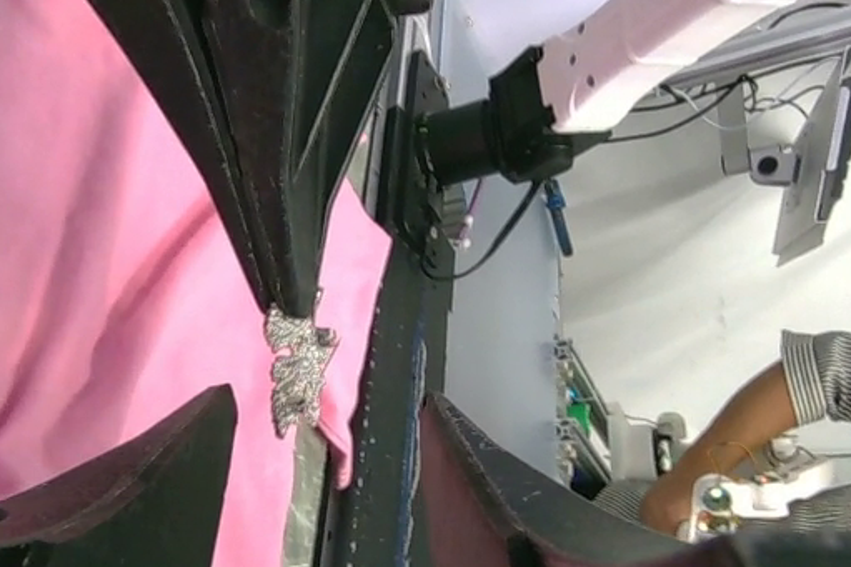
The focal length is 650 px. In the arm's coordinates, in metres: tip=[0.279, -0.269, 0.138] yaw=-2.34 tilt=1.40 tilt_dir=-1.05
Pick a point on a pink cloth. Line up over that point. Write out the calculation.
Pink cloth: at (32, 286)
Spot straight below the gripper: (262, 414)
Offset right in the image ≈ -0.005 m
Offset up in the image ≈ 0.056 m
Image right, in the arm's axes = (cos(yaw), sin(yaw)) = (cos(-2.34), sin(-2.34)) = (-0.696, -0.718)
Image up, in the arm's axes = (-sin(yaw), cos(yaw)) = (0.718, -0.696)
Move = offset right · image right + offset up · image up = -0.005 · (-0.696, -0.718) + 0.056 · (0.718, -0.696) = (0.044, -0.035) m
Goal = tip + move = (0.279, -0.269) + (0.044, -0.035) = (0.323, -0.304) m
Length of the move = √(0.044² + (-0.035)²) = 0.056 m
Lined up before moving (within 0.02 m)? 0.056 ≥ 0.02, so no
